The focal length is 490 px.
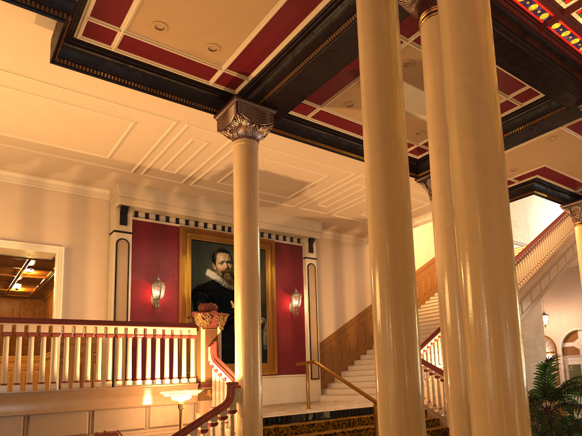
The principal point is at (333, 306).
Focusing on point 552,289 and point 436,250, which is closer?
point 436,250

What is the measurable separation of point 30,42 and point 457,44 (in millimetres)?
5514

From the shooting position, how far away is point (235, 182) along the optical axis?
678 cm

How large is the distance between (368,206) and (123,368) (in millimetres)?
7821

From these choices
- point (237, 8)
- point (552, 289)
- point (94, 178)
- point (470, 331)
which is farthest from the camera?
point (552, 289)

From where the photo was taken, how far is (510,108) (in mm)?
7916

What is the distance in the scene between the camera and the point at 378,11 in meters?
3.99

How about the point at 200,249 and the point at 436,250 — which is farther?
the point at 200,249

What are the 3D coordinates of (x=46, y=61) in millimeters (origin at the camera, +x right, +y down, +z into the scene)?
(-3723, -3173, 6409)

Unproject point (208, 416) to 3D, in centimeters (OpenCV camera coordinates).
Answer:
(-145, 135, 601)

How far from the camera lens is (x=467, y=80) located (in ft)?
10.5

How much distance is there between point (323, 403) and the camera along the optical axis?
10973 mm

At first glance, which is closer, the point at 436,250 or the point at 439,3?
the point at 439,3

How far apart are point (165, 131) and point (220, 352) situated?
3.90m

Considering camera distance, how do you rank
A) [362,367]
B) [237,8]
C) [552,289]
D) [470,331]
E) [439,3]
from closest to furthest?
[470,331] < [439,3] < [237,8] < [362,367] < [552,289]

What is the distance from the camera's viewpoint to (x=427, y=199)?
39.9 ft

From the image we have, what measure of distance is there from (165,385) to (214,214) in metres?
5.59

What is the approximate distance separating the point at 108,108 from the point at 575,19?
655 centimetres

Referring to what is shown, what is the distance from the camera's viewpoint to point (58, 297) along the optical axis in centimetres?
969

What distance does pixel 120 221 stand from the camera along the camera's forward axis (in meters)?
10.3

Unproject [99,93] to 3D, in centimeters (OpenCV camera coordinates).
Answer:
(-338, -307, 716)

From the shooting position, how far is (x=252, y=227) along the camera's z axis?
6.66m

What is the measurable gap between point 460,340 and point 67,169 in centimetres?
870
